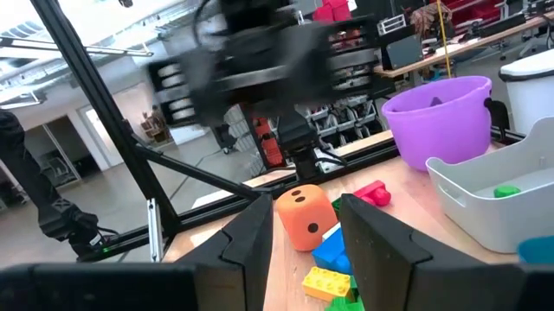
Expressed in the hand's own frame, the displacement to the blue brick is 6 centimetres right, 20 centimetres down and 21 centimetres forward.
